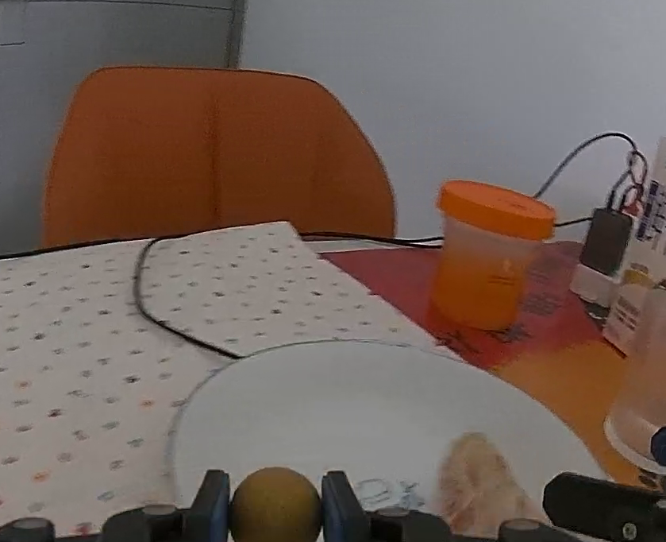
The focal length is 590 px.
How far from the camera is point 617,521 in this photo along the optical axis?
15.4 cm

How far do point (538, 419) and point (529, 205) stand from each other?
0.764ft

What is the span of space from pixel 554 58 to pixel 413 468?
81.3cm

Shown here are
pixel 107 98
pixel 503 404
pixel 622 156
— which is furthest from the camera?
pixel 622 156

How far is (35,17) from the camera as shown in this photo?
133.7 cm

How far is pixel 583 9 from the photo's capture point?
818 millimetres

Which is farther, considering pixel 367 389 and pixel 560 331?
pixel 560 331

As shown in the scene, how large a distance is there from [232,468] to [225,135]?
0.60m

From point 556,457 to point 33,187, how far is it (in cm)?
159.0

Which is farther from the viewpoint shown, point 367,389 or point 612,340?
point 612,340

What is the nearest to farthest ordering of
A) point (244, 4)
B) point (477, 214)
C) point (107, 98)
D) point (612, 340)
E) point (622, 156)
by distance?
point (477, 214) < point (612, 340) < point (107, 98) < point (622, 156) < point (244, 4)

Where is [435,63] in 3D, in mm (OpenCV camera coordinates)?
(204, -409, 1101)

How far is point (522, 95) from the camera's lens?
0.95m

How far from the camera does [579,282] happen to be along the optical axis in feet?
2.03

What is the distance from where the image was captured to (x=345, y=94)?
1336mm

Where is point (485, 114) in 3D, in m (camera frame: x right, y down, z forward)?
(0.275, -0.285, 1.017)

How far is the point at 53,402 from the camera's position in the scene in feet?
0.96

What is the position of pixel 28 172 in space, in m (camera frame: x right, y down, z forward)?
(-0.836, -0.297, 1.482)

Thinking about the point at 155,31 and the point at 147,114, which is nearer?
the point at 147,114

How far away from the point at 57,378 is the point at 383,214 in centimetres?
56.4

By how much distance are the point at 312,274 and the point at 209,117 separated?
1.147 ft

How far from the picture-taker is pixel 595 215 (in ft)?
1.98

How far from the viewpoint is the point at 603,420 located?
384mm
